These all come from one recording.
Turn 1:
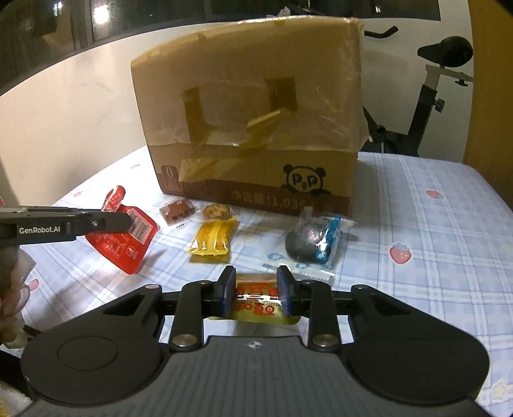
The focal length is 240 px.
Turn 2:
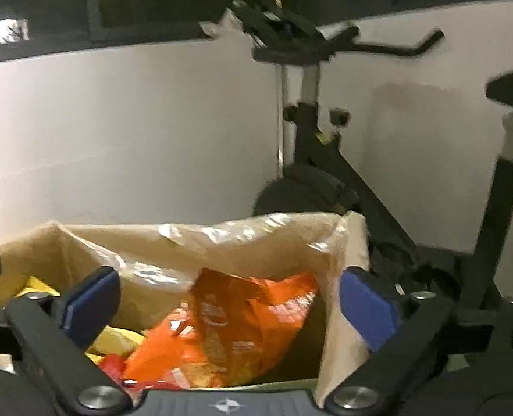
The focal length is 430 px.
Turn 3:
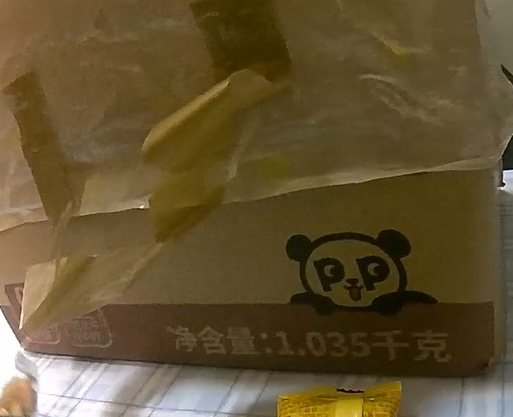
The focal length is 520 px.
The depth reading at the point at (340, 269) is 19.0 cm.
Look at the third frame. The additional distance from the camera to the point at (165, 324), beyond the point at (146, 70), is 5.6 cm.
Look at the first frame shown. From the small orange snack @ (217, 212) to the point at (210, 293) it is 19.9 cm.
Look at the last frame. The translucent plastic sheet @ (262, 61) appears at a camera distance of 16.8 cm.
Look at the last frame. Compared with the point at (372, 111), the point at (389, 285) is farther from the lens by 2.5 cm.
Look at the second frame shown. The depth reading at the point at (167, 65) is 129.1 cm.
